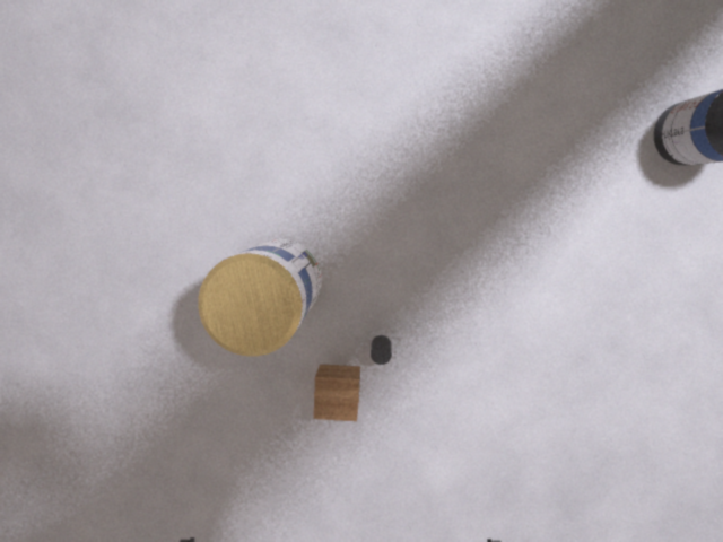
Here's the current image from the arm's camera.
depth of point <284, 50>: 45.1 cm
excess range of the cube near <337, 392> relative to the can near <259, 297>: 9.7 cm
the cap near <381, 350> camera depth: 45.0 cm
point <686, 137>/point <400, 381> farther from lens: point <400, 381>
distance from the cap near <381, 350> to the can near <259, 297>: 13.3 cm
